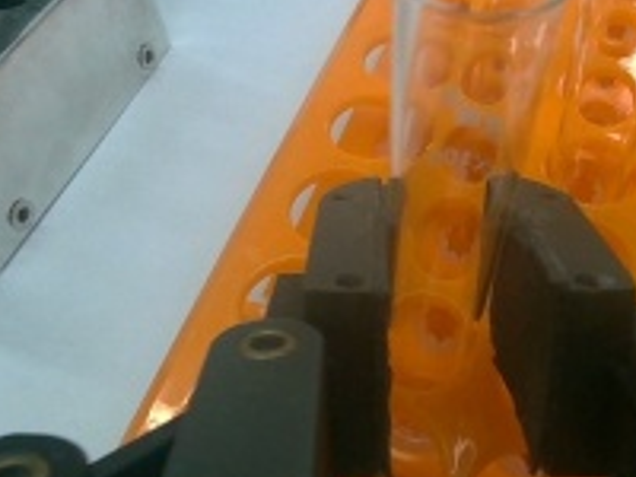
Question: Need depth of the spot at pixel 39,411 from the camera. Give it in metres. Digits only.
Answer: 0.169

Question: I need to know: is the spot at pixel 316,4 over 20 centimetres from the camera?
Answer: yes

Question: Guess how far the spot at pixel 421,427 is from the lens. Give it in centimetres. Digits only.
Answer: 9.2

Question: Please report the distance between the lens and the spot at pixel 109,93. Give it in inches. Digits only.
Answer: 8.7

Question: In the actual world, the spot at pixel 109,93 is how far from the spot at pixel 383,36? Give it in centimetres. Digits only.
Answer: 10.0

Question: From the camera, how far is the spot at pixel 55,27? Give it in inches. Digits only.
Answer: 7.7

